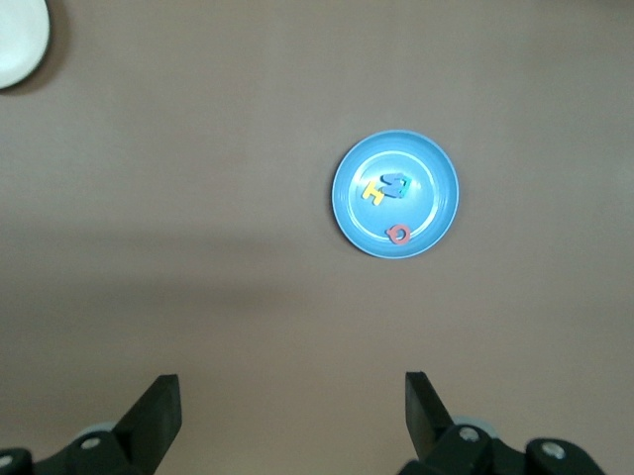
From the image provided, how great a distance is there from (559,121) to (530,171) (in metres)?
0.091

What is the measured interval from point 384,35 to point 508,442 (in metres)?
0.722

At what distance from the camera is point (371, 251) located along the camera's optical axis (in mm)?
600

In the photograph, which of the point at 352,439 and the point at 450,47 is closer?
the point at 450,47

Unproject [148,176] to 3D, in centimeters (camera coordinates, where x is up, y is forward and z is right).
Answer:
(9.8, 59.4, -26.6)

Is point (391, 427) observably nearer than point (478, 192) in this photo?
No

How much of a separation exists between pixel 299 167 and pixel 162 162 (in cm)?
21.2

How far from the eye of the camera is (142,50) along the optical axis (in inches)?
22.51

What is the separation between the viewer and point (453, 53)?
591 mm

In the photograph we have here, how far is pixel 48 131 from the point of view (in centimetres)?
57.9

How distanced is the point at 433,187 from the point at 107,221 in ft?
1.697

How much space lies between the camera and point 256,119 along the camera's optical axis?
0.591m

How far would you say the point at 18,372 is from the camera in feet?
2.040

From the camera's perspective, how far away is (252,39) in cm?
57.7

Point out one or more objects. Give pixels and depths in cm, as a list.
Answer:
- blue plate (436, 213): 61.0 cm

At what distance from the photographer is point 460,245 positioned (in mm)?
627

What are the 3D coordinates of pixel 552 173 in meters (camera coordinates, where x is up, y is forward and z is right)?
(0.107, 0.619, 0.380)
